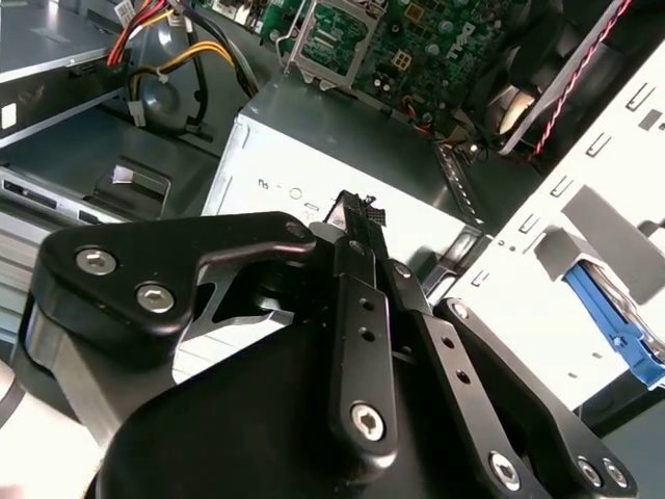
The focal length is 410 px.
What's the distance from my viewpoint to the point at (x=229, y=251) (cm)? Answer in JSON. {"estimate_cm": 9.3}
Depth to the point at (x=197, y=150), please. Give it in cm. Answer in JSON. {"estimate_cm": 35.5}
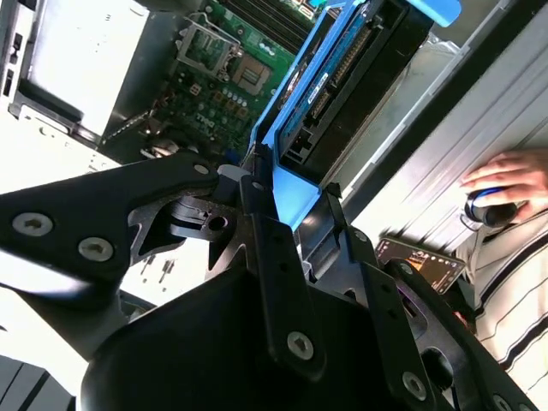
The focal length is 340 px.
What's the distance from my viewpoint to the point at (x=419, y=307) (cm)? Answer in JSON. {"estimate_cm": 10.9}
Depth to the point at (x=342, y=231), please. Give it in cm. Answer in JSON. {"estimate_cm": 12.6}
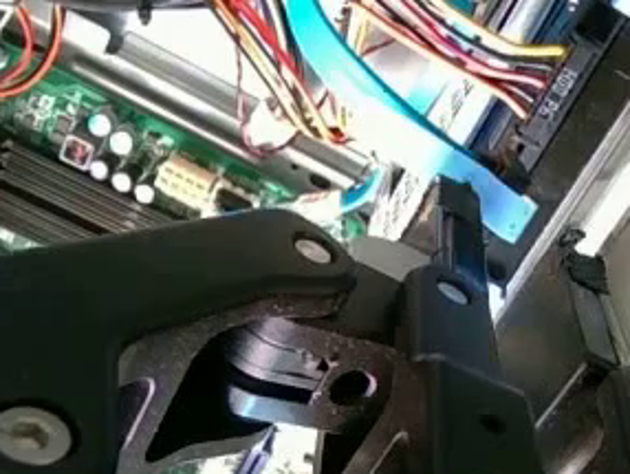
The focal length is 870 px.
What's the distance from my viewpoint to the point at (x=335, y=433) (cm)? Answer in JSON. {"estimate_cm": 11.4}
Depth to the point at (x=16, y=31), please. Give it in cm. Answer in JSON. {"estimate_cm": 34.4}
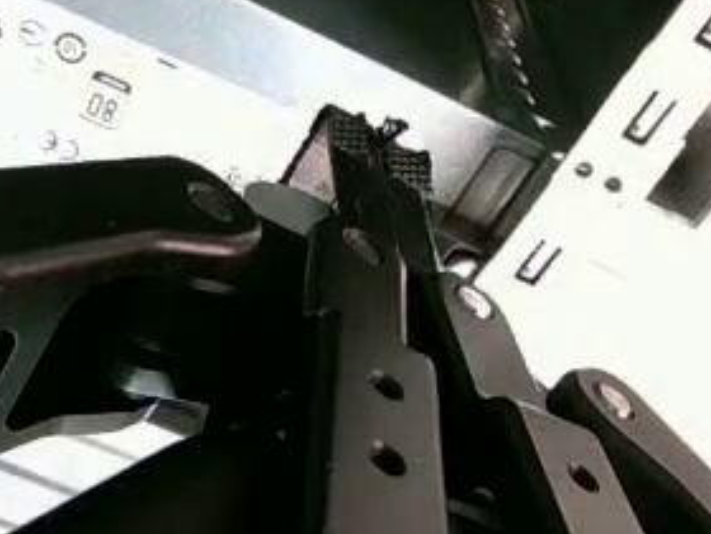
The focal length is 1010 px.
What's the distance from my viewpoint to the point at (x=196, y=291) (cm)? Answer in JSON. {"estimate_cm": 11.0}
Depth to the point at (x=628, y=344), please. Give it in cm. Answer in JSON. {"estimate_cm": 44.4}
